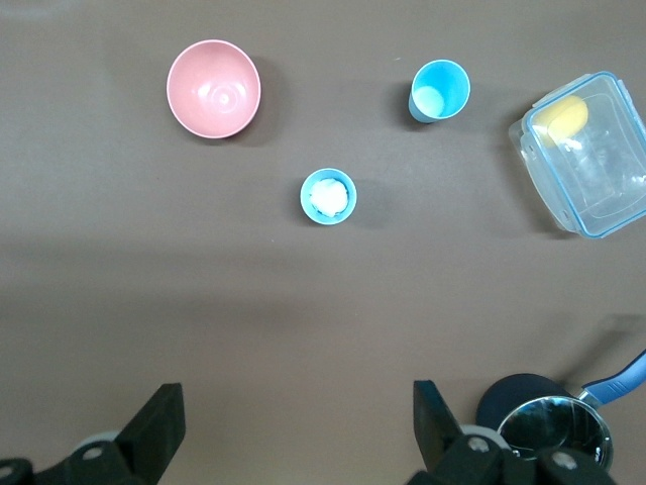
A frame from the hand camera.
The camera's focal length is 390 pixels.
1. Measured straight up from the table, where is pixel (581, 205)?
It's 5.1 cm up.
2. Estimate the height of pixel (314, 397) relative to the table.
Its height is 0.0 cm.
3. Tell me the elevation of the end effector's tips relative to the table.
The tips are 45.8 cm up.
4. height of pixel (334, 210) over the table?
It's 2.4 cm up.
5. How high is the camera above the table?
The camera is at 61.4 cm.
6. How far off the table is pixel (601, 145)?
It's 5.7 cm up.
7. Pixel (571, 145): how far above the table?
It's 5.7 cm up.
